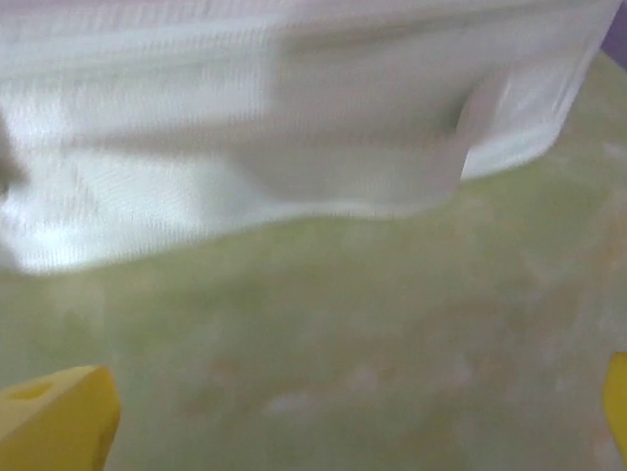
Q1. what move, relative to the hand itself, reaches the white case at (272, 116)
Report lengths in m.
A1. left by 0.023m, up by 0.034m and forward by 0.064m

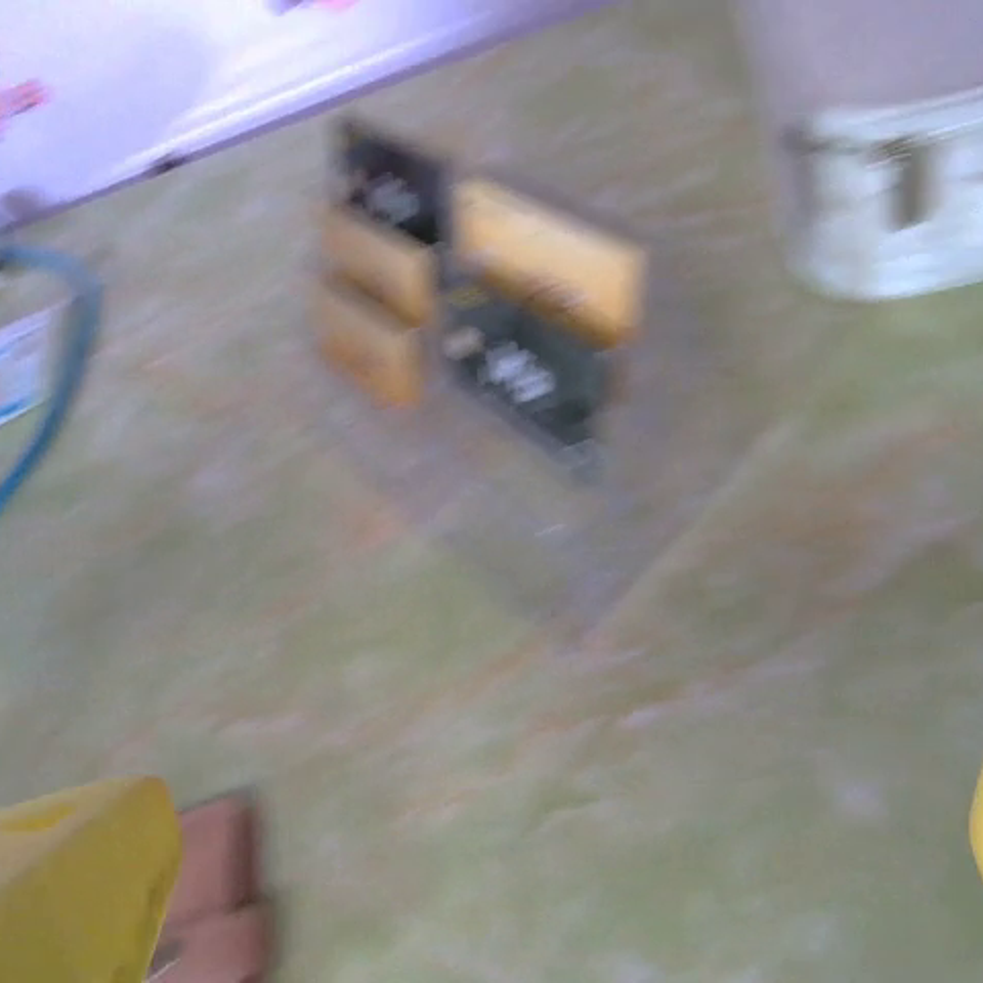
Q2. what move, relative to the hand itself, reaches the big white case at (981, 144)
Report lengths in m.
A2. right by 0.138m, up by 0.067m and forward by 0.214m

